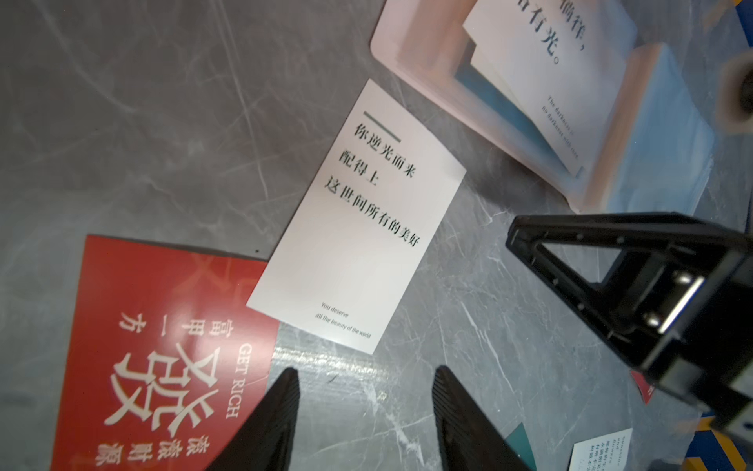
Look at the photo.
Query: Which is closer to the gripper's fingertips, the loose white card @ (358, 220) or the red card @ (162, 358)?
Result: Of the loose white card @ (358, 220) and the red card @ (162, 358), the manipulator's fingertips sit nearer to the loose white card.
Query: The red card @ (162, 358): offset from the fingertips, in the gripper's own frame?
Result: In the end effector's own frame, reaching the red card @ (162, 358) takes a move of 10.7 cm to the left, 2.8 cm down and 3.2 cm forward.
